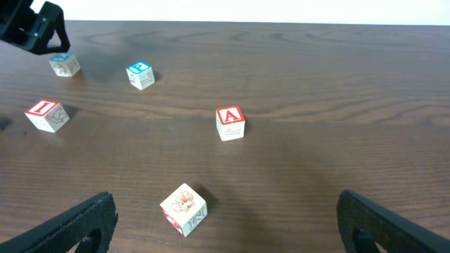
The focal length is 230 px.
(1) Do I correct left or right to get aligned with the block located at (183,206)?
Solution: From what I can see, left.
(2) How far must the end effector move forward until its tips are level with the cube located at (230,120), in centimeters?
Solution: Roughly 18.4 cm.
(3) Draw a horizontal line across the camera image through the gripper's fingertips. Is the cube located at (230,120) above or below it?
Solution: The cube located at (230,120) appears above the gripper's fingertips in the camera image.
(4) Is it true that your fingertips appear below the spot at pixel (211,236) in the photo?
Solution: No.
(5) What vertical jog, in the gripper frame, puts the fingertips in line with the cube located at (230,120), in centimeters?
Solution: The up/down offset of the cube located at (230,120) from the tool axis, in gripper coordinates, is 3.9 cm down.
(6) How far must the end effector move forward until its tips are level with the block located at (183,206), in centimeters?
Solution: 8.2 cm along the approach axis.
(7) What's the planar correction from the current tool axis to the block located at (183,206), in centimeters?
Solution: It's 3.5 cm to the left and 7.9 cm down.
